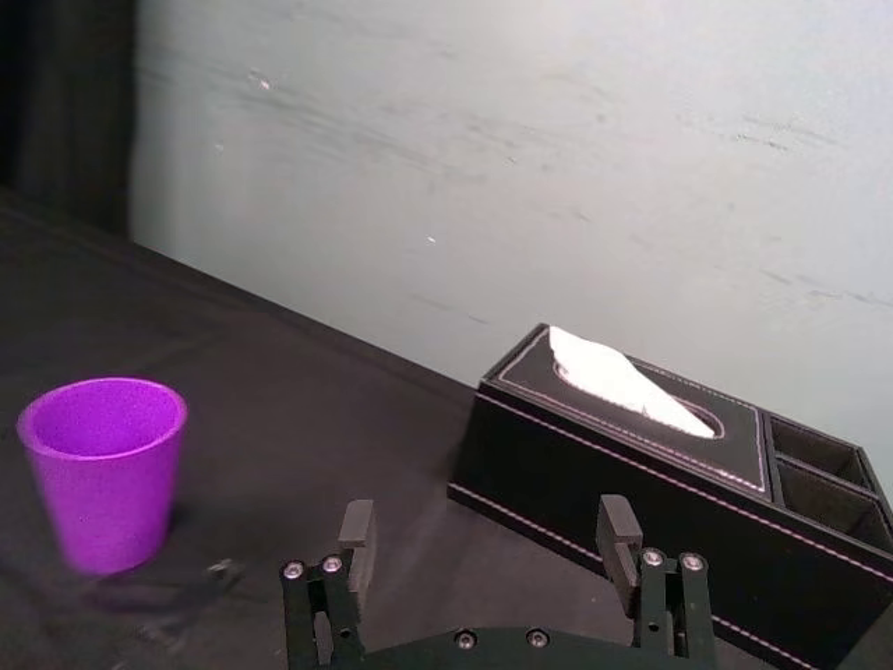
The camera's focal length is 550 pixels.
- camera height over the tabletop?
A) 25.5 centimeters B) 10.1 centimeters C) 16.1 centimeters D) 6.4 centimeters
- A) 25.5 centimeters
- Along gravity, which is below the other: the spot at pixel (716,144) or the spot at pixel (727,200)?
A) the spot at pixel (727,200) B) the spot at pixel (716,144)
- A) the spot at pixel (727,200)
